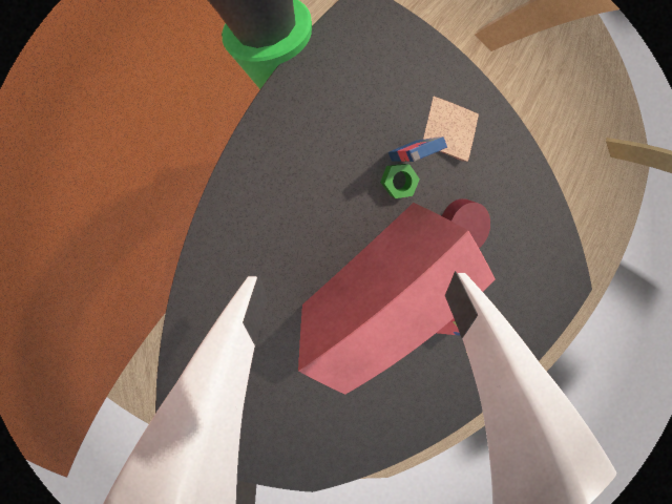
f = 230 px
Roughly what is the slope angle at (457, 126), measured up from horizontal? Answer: 14 degrees
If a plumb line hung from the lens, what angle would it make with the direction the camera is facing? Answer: 23 degrees
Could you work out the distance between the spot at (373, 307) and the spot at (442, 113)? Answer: 21 centimeters
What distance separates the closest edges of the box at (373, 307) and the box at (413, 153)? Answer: 5 centimeters
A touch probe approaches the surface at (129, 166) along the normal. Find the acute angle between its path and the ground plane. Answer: 0 degrees
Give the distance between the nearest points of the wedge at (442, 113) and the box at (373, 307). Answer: 6 centimeters
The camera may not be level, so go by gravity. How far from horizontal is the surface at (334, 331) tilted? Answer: 90 degrees
